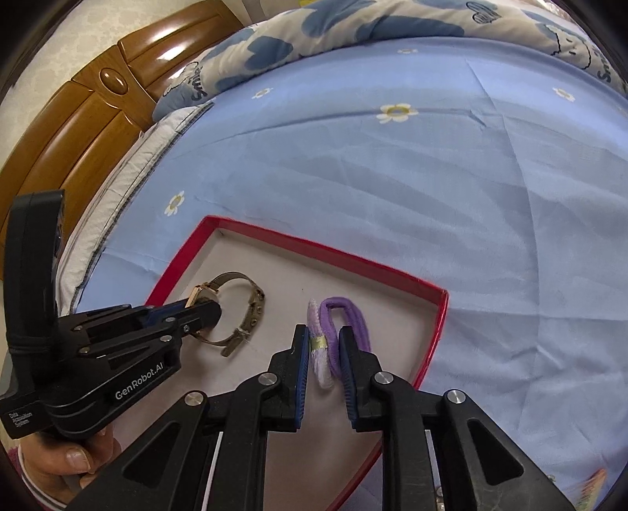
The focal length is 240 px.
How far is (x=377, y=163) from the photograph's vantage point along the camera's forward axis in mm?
187

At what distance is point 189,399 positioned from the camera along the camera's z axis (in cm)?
6.3

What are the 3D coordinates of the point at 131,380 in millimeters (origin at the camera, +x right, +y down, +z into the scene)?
(-83, 49, 74)

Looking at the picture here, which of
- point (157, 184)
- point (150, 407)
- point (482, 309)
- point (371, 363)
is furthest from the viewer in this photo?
point (157, 184)

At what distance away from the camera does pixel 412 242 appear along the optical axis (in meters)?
0.145

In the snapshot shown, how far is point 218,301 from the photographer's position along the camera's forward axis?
179 millimetres

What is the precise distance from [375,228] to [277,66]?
2.178 ft

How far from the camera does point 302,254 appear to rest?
0.163 meters

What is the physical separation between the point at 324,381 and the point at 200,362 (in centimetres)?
10.2

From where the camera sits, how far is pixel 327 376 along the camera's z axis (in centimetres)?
11.6

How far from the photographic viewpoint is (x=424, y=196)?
15.6 cm

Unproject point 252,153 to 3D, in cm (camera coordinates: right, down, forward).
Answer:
(-8.5, -14.7, 27.4)

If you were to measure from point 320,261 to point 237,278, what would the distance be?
0.069 m

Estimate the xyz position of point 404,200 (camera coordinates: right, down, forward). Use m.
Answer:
(0.061, -0.050, 0.161)

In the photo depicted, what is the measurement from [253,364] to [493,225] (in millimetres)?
181

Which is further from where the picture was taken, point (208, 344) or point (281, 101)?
point (281, 101)

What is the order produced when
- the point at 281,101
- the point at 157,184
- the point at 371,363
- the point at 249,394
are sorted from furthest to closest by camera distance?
the point at 157,184 > the point at 281,101 > the point at 371,363 > the point at 249,394

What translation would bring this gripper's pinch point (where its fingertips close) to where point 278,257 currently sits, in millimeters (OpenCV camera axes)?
(-31, -46, 45)

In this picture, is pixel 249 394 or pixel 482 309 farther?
pixel 482 309

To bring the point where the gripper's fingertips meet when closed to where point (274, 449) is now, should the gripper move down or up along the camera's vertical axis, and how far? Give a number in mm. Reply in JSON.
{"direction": "down", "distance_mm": 70}

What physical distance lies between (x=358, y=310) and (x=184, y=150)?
0.501m

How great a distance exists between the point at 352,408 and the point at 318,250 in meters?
0.097

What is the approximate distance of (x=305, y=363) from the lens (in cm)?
9.3

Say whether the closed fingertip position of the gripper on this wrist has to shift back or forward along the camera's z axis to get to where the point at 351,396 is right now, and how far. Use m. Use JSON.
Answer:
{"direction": "back", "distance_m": 0.054}

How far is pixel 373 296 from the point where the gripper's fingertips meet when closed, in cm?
3.7

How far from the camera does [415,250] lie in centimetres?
14.2

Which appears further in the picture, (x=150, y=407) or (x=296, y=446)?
(x=150, y=407)
